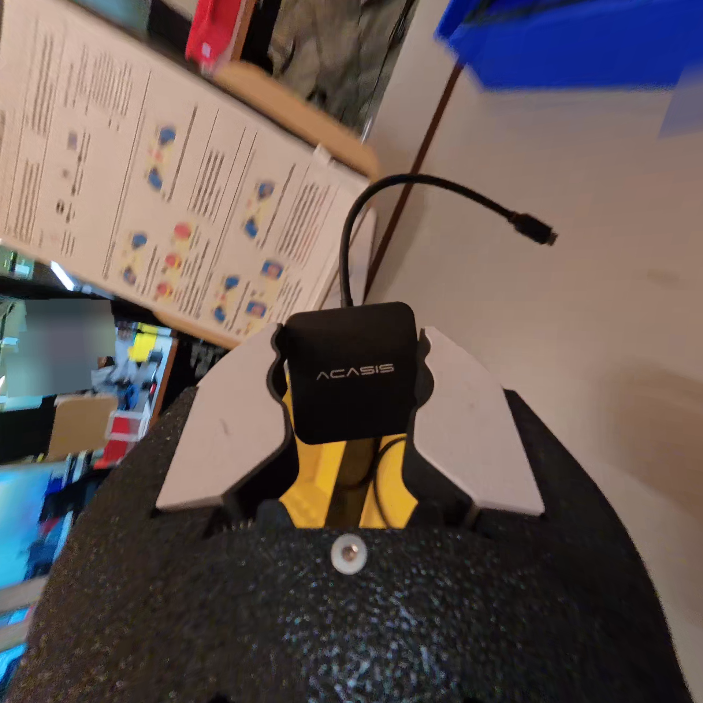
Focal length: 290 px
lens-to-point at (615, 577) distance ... 5.0 cm.
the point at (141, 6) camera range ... 482.4 cm.
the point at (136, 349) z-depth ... 174.6 cm.
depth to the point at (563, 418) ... 28.9 cm.
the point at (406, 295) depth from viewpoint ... 45.5 cm.
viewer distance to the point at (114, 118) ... 35.3 cm.
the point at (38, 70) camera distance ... 33.8 cm.
